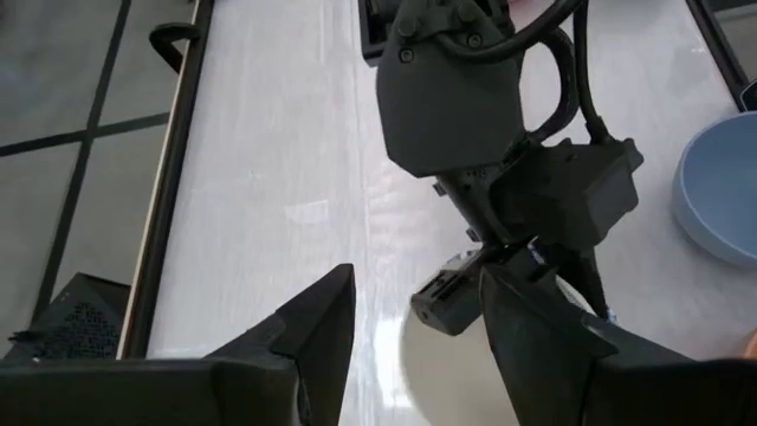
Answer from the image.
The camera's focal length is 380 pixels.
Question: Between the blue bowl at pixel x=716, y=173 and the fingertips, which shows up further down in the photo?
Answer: the fingertips

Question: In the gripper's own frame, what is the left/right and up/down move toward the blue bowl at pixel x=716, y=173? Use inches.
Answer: 13.0 to the right; 1.4 down

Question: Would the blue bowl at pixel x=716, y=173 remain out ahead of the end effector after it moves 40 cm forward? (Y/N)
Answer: N

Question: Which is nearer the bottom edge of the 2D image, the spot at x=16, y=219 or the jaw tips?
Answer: the jaw tips

